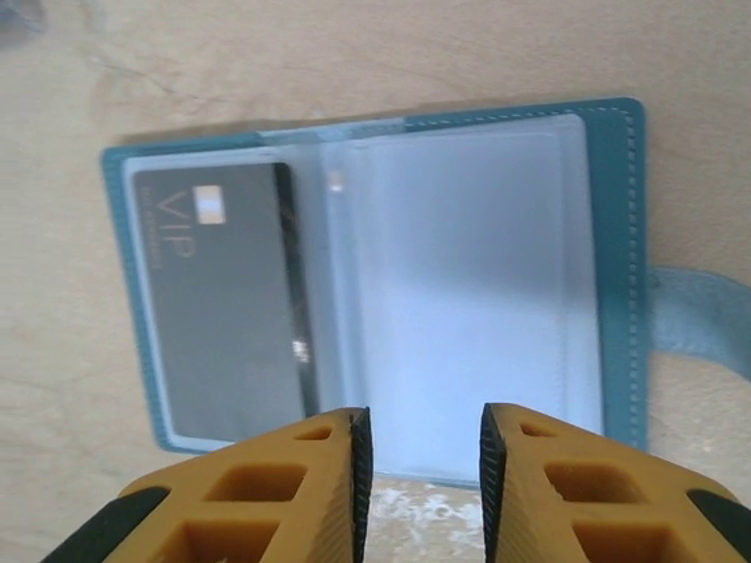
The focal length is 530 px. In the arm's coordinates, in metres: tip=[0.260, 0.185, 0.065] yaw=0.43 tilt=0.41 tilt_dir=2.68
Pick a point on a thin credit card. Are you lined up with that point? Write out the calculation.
Thin credit card: pixel (218, 226)
Spot straight below the gripper: (477, 341)
Gap right in the image ≈ -0.077 m
Gap up in the image ≈ 0.030 m
Image right, in the arm's axes = (cos(yaw), sin(yaw)) = (cos(0.43), sin(0.43)) = (0.909, 0.417)
Image up, in the arm's axes = (-sin(yaw), cos(yaw)) = (-0.417, 0.909)
Move = gap right × image right + gap up × image up = -0.077 × (0.909, 0.417) + 0.030 × (-0.417, 0.909) = (-0.083, -0.005) m
New position = tip + move = (0.260, 0.185) + (-0.083, -0.005) = (0.177, 0.180) m
Length of the move = √((-0.083)² + (-0.005)²) = 0.083 m
Lined up (within 0.02 m)? 0.083 ≥ 0.02, so no
